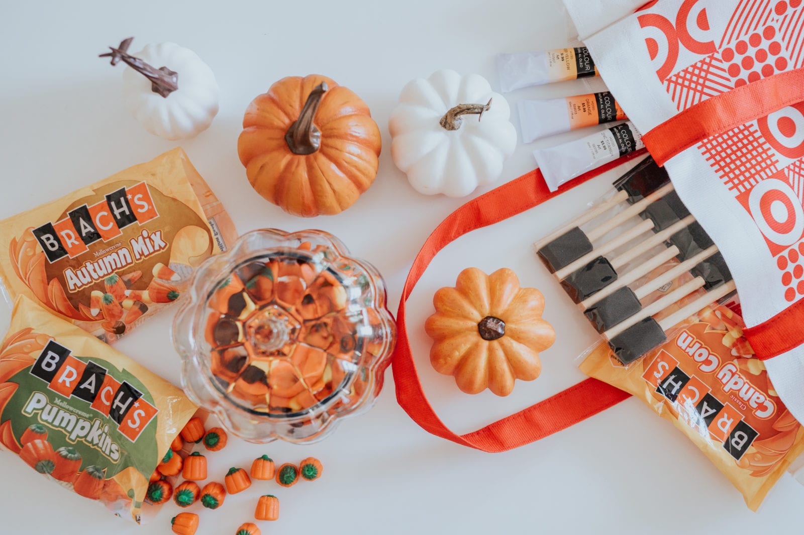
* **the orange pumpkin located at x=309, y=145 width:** 10.9cm
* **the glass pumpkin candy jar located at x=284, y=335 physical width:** 15.2cm
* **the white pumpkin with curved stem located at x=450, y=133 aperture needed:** 9.9cm
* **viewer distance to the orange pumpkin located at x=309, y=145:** 49.0cm
